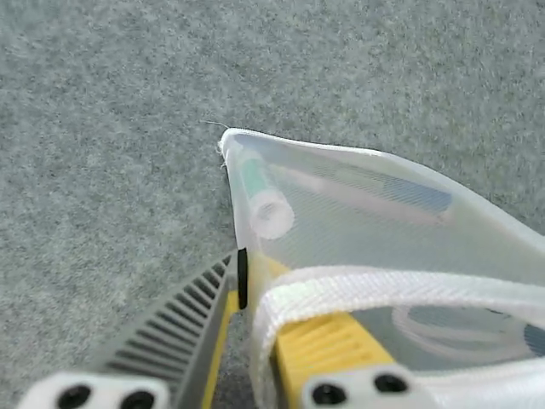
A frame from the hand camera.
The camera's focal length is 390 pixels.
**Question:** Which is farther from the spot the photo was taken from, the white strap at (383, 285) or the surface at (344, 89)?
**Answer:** surface at (344, 89)

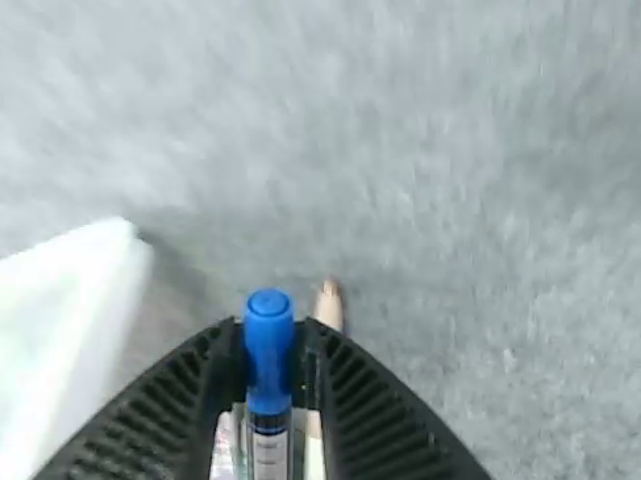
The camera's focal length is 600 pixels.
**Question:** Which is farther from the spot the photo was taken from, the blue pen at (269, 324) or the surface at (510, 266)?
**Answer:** surface at (510, 266)

